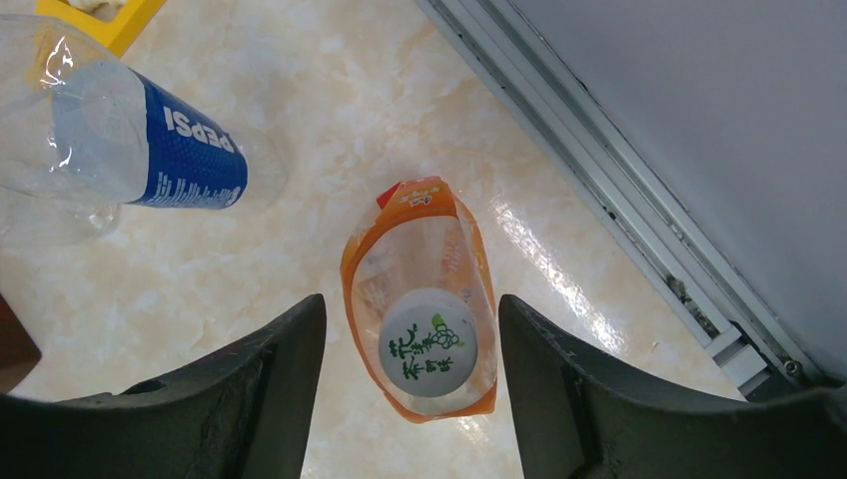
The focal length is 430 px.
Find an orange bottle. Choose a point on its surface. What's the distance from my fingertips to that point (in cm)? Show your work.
Where the fingertips would meet: at (412, 302), depth ≈ 14.9 cm
Orange bottle: at (416, 278), depth ≈ 15.5 cm
Ahead = object depth - fingertip depth = 15.5 - 14.9 = 0.6 cm
Right of the fingertips ≈ 0.1 cm
Down from the fingertips ≈ -0.7 cm
Total distance = sqrt(ahead^2 + right^2 + down^2) = sqrt(0.6^2 + 0.1^2 + (-0.7)^2) = 0.9 cm
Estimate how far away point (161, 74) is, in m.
0.33
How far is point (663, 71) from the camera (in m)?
0.24
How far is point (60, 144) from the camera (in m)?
0.15
